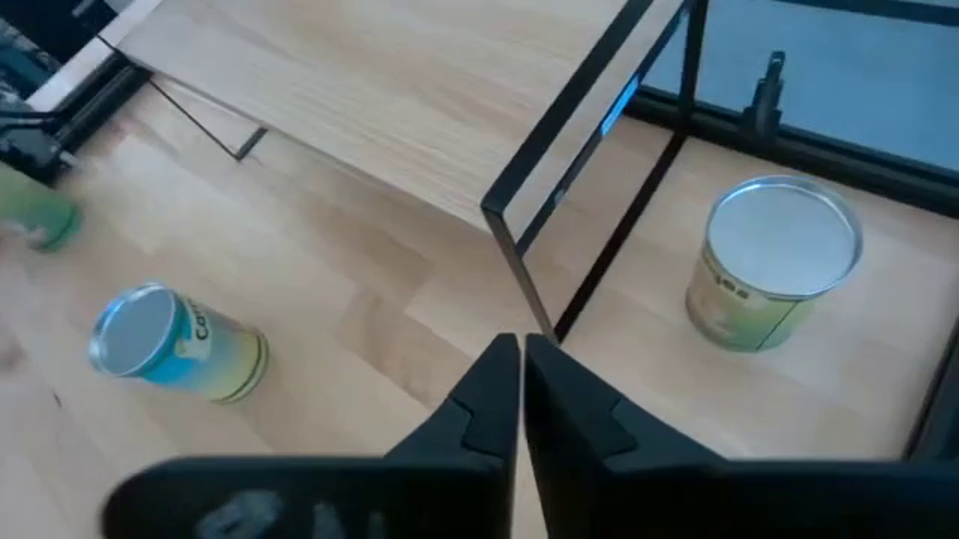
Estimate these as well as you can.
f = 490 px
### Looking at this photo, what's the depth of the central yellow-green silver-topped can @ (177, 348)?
I'd estimate 32.4 cm.

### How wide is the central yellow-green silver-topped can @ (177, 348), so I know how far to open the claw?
Around 6.1 cm across.

